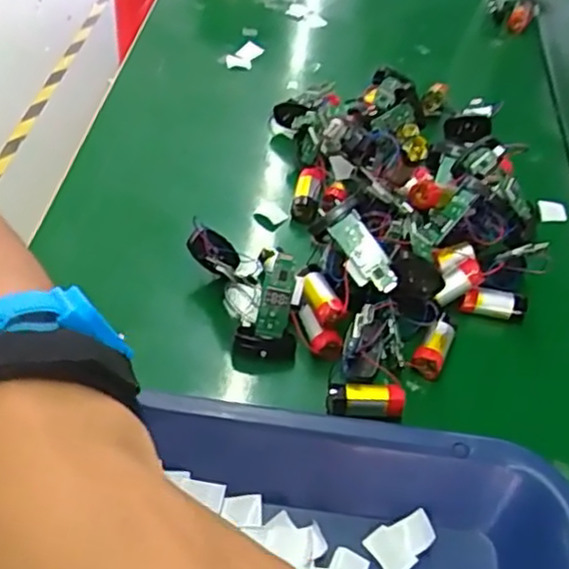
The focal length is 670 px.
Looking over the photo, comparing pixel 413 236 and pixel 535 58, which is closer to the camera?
pixel 413 236

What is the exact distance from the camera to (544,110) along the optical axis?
55.3cm

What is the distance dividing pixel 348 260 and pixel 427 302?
53 millimetres

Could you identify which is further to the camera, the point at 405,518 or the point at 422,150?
the point at 422,150

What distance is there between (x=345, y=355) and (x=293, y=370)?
0.104 ft

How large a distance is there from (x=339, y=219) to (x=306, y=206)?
7.1 centimetres

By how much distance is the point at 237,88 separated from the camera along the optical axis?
1.705 ft

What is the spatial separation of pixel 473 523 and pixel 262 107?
0.328 metres

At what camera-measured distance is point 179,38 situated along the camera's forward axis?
22.02 inches

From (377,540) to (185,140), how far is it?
29.9 centimetres

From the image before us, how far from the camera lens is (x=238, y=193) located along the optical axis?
0.444 meters

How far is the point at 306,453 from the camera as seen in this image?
291 mm

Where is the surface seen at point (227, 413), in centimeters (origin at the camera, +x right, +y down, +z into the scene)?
(-2.5, 5.6, 28.8)

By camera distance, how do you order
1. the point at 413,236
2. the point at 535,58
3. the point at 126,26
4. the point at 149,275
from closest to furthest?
the point at 413,236 → the point at 149,275 → the point at 535,58 → the point at 126,26

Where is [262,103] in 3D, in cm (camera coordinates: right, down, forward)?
(-1.7, -13.5, 50.3)

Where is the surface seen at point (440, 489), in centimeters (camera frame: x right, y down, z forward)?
(6.7, 8.8, 28.9)

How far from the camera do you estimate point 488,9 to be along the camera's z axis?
2.075ft

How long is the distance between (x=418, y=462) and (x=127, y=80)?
362mm

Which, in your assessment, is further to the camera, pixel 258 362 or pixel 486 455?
pixel 258 362

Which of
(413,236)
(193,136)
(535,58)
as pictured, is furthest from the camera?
(535,58)

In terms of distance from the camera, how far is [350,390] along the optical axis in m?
0.327

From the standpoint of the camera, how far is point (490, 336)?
1.273 ft

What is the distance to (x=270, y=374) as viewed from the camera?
0.358m
